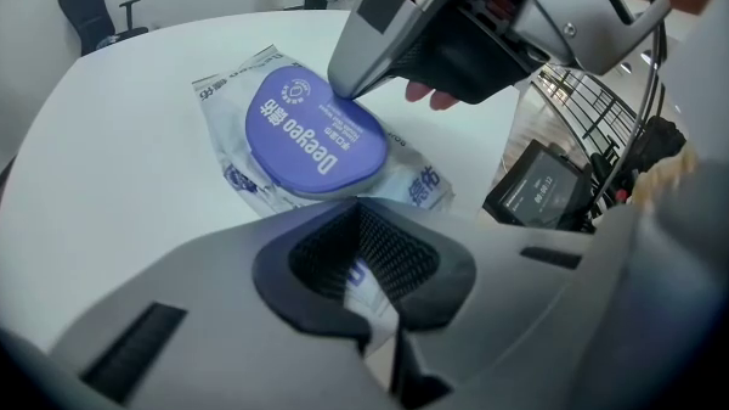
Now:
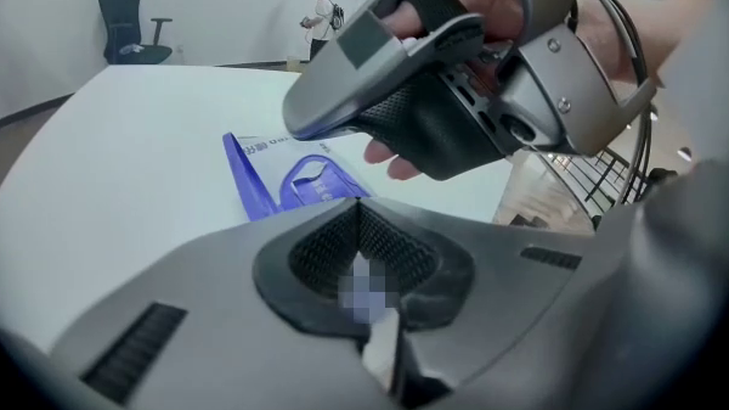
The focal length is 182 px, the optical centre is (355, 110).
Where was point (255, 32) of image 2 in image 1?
out of view
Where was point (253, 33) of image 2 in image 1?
out of view
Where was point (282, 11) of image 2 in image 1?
out of view
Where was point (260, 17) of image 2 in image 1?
out of view
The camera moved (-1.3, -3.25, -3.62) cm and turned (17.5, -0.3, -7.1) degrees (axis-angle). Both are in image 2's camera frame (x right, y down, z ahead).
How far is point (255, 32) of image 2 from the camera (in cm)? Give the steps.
Match in image 1: out of view, so can't triangulate
Depth by eye ≈ 245.8 cm
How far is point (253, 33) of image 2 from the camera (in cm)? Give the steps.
Match in image 1: out of view, so can't triangulate
Depth by eye ≈ 244.0 cm
